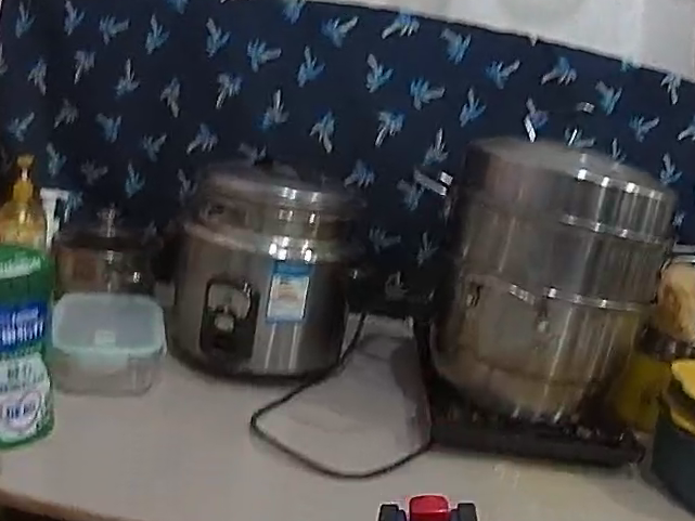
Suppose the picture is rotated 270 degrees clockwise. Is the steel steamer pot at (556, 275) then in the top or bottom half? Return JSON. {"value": "top"}
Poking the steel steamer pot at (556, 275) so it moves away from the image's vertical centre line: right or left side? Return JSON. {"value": "left"}
